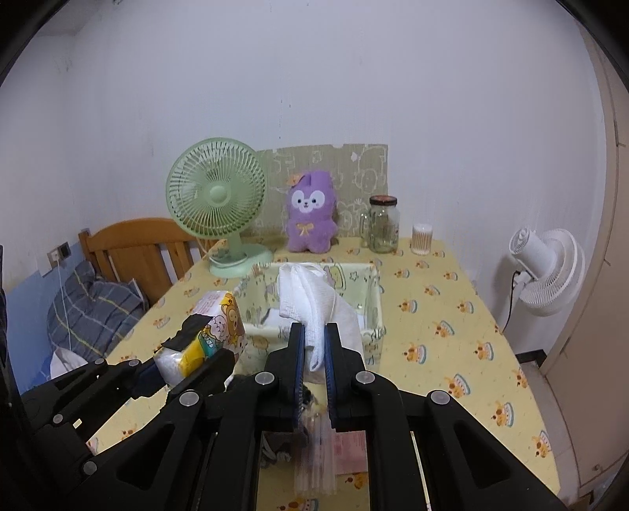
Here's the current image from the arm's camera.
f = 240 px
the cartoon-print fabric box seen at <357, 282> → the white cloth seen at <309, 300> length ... 25.8 centimeters
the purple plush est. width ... 11.9 centimeters
